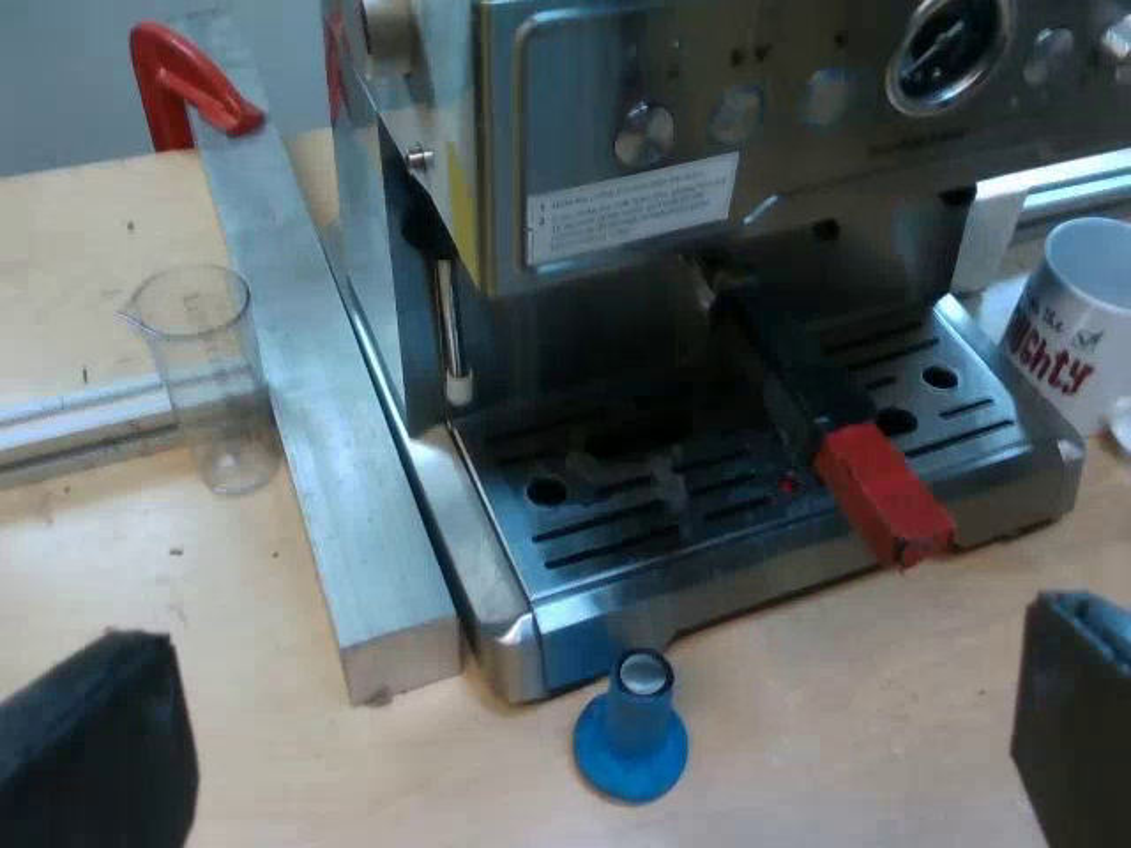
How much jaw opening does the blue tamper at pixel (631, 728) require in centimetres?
4.8 centimeters

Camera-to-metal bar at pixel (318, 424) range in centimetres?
53.2 centimeters

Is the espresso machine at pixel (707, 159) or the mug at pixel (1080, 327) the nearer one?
the espresso machine

